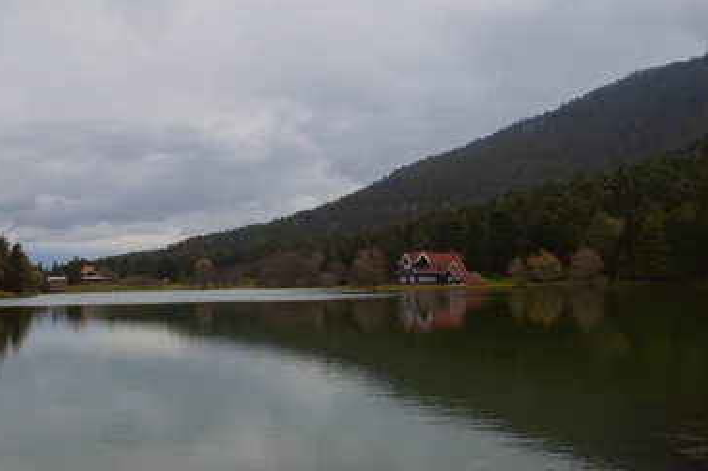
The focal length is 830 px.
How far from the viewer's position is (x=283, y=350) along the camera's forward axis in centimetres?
4470

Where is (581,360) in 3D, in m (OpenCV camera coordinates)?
(9.84, 5.41, 35.37)

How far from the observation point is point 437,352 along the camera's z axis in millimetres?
41335

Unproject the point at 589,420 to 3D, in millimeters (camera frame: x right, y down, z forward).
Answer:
(6545, 5137, 22739)

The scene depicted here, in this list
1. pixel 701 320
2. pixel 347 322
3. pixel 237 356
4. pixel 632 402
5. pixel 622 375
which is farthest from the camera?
pixel 347 322

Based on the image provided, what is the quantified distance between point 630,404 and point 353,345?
23.8m

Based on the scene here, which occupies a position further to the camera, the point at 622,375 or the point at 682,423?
the point at 622,375

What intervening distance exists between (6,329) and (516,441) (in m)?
55.6

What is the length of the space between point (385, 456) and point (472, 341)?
26.6 metres

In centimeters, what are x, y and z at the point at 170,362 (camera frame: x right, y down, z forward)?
(-891, 622, 4140)

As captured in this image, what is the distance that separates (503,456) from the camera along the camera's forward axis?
19.3 metres

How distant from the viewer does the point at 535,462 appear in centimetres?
1862

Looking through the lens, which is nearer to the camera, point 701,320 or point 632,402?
point 632,402

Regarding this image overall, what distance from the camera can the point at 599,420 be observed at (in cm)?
2266

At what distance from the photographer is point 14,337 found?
59.1 metres

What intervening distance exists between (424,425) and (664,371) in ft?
40.5

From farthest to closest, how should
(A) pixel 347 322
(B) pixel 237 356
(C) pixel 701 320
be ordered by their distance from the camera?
(A) pixel 347 322
(C) pixel 701 320
(B) pixel 237 356

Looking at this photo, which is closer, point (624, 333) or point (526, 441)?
point (526, 441)

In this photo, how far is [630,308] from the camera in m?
71.2

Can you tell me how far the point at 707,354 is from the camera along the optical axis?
3533cm

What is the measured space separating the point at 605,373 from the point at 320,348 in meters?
18.0

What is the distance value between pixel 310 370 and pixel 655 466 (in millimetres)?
20745

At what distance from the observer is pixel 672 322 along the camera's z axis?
53.9 m
